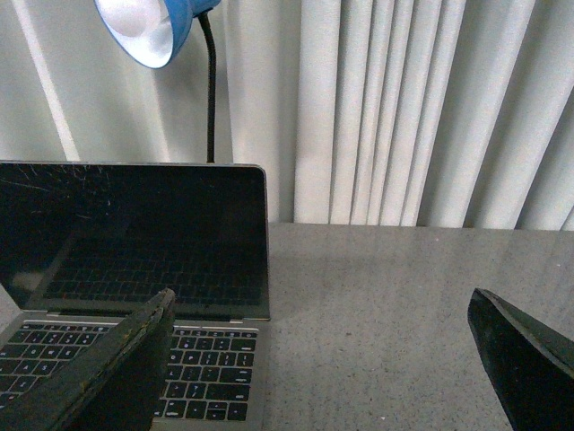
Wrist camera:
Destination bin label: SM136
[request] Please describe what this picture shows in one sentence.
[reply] An open laptop with a dark screen sits on the left of a grey speckled surface, with a blue lamp above it, pale curtains behind, and dark gripper fingers at the lower edges.
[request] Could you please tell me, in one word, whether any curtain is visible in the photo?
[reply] Yes
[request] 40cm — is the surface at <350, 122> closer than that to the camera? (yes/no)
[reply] No.
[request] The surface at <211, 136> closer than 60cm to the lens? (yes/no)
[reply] Yes.
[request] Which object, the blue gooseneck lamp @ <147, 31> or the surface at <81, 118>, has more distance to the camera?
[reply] The surface at <81, 118>.
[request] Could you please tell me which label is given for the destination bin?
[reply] SM136
